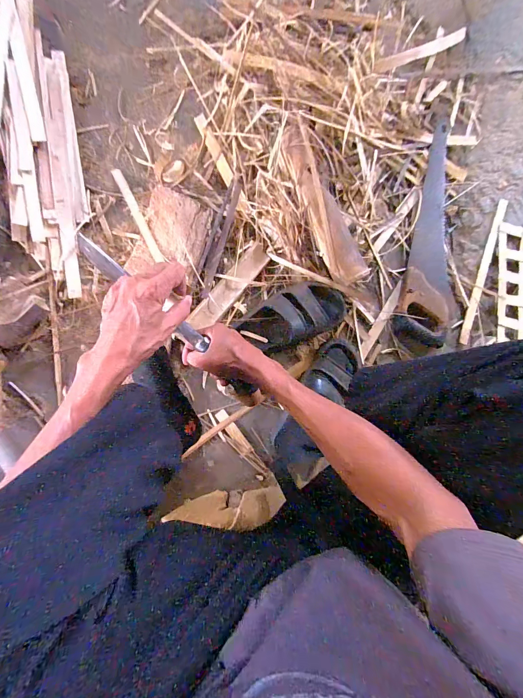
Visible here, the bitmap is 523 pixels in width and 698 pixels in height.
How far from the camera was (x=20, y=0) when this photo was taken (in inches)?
22.71

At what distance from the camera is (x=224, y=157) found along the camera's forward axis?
62.1 centimetres

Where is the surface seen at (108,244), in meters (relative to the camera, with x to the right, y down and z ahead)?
(-0.298, -0.203, 0.611)

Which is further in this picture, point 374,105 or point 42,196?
point 374,105

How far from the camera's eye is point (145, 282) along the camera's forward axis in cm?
32.6

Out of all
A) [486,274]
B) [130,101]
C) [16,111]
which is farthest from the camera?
[486,274]

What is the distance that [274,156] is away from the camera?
56.7cm

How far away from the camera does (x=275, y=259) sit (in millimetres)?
632

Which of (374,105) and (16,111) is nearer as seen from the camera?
(16,111)

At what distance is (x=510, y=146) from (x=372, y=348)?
0.57 metres

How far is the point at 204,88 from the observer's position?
0.63m

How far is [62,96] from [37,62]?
2.52 inches

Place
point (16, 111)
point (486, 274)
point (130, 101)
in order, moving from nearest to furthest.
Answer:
point (16, 111) → point (130, 101) → point (486, 274)

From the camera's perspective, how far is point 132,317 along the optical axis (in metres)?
0.32

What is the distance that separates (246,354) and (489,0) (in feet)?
3.33

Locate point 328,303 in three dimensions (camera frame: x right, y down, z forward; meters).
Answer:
(0.135, -0.093, 0.633)

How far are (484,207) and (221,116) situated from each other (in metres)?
0.60

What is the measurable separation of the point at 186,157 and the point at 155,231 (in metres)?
0.17

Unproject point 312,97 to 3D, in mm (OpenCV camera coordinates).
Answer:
(97, -480, 599)

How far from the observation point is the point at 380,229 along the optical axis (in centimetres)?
65.8

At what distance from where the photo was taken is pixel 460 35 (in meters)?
0.70

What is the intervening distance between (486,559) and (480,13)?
3.549ft

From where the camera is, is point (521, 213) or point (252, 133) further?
point (521, 213)
